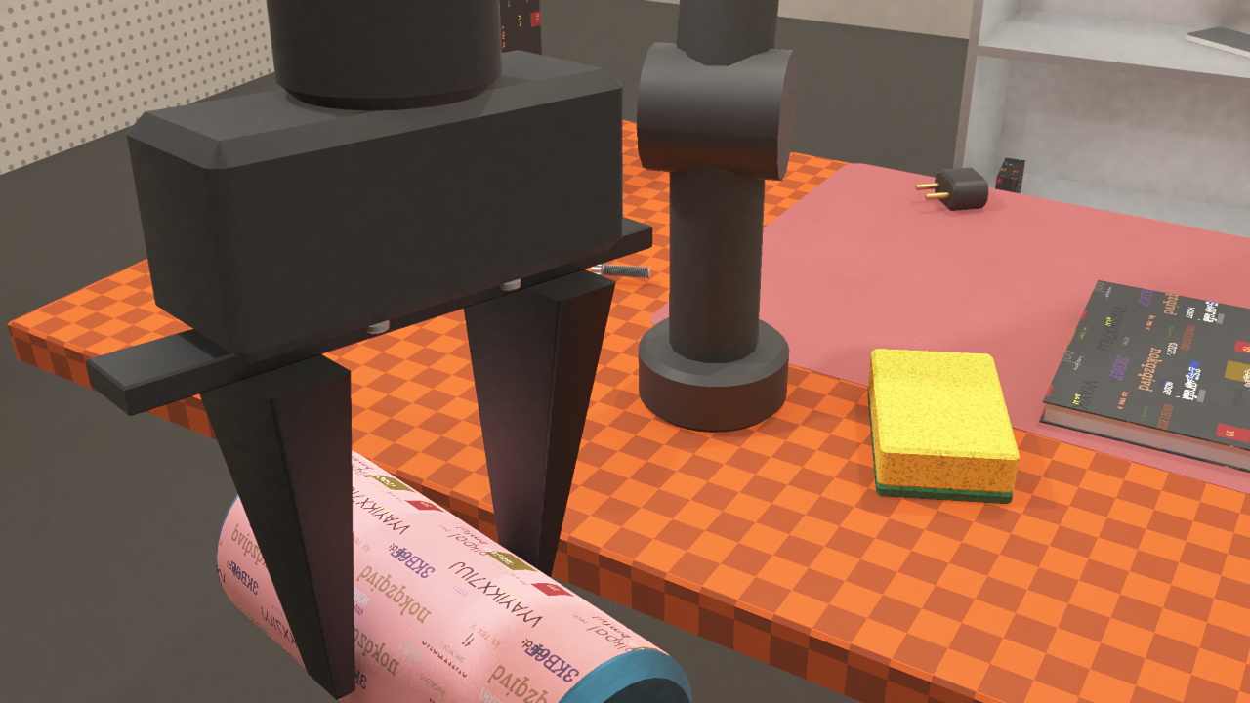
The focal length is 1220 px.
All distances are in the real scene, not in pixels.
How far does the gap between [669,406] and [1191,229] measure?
0.46 meters

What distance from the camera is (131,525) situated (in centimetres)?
165.6

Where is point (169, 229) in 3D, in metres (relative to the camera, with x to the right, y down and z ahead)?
(-0.085, -0.023, 0.227)

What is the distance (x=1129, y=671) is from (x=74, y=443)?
1.69 m

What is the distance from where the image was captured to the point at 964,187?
2.937ft

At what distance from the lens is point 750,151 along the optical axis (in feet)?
1.91

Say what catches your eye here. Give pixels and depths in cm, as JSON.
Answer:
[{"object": "bolt", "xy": [622, 270], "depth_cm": 80.5}, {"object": "sponge", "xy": [939, 427], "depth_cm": 60.4}]

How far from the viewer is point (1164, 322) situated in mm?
726

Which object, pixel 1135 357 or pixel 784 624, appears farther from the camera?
pixel 1135 357

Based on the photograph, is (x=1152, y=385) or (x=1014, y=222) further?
(x=1014, y=222)

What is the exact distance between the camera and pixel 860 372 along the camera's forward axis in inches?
27.85

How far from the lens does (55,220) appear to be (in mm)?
2577

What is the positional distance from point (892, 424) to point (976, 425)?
41 millimetres

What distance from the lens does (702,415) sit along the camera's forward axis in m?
0.65

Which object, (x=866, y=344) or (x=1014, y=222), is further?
(x=1014, y=222)

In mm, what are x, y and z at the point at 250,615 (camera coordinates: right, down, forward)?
(-99, 70, 323)

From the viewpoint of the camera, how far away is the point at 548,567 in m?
0.32

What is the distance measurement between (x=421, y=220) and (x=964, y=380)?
1.508ft
